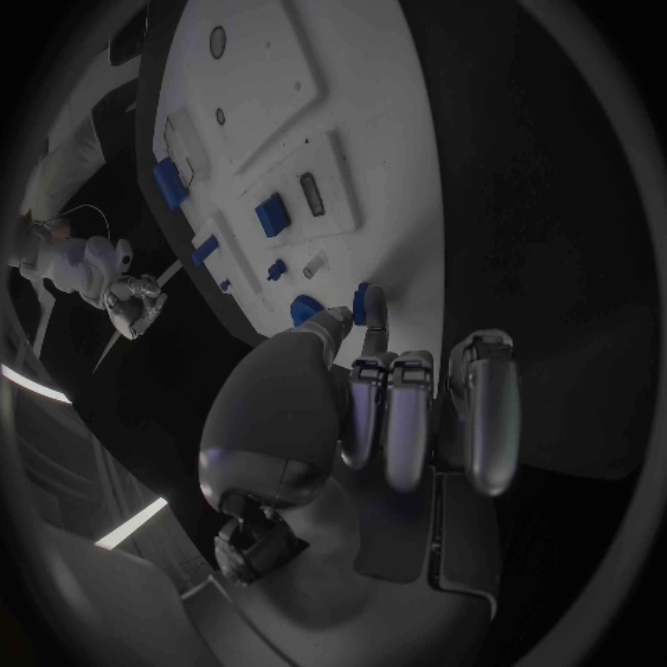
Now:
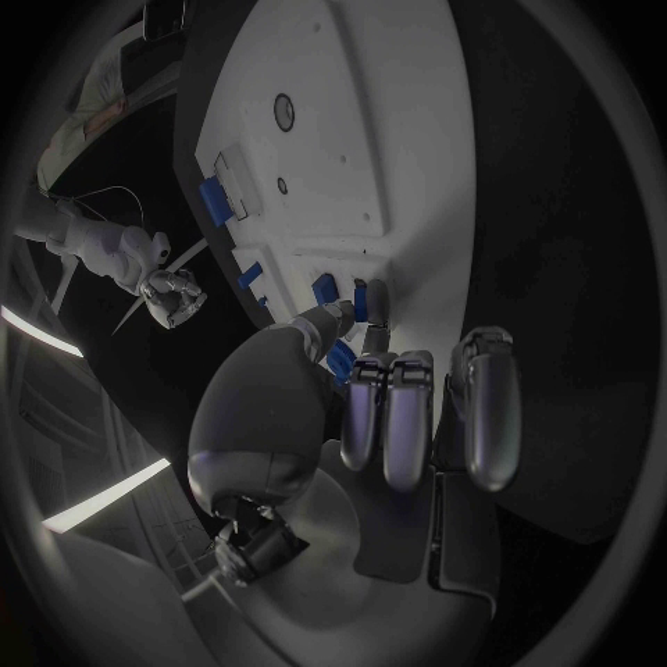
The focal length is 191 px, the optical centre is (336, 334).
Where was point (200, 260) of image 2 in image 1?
[175, 280]
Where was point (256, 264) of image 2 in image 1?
[211, 238]
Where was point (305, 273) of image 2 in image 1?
[252, 210]
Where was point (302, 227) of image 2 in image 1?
[242, 151]
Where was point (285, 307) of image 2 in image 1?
[247, 283]
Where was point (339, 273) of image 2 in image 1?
[283, 183]
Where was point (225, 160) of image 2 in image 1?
[172, 123]
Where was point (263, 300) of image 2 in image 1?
[225, 285]
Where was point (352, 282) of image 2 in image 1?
[298, 187]
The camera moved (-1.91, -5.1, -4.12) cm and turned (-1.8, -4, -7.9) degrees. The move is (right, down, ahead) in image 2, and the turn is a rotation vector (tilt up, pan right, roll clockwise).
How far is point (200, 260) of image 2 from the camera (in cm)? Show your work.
Match in image 1: (175, 280)
Lens distortion: too large to triangulate
Depth by eye ≈ 130.4 cm
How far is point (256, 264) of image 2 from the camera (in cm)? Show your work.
Match in image 1: (211, 238)
Lens distortion: too large to triangulate
Depth by eye ≈ 26.1 cm
